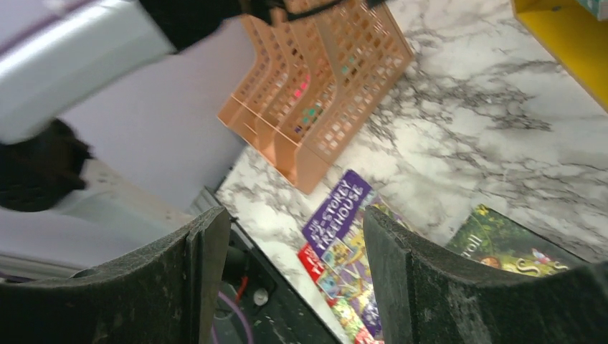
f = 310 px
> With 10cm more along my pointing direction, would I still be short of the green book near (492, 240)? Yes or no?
no
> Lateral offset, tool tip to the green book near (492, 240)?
right by 17.6cm
